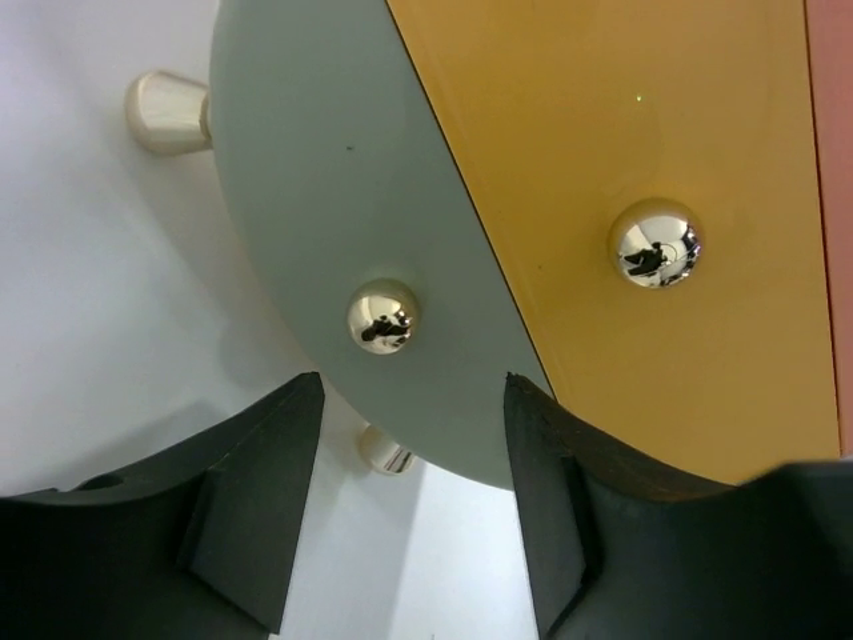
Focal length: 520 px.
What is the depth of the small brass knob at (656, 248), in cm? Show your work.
Real span ≈ 2.2 cm
Opposite edges: (643, 200), (666, 285)
Span in pixels = sqrt((666 - 643)^2 + (285 - 200)^2) = 88 px
Distance = focal length * real span / span in pixels = 520 * 2.2 / 88 = 13.0 cm
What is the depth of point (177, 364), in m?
0.155
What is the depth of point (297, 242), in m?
0.157
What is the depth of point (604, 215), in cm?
12.8
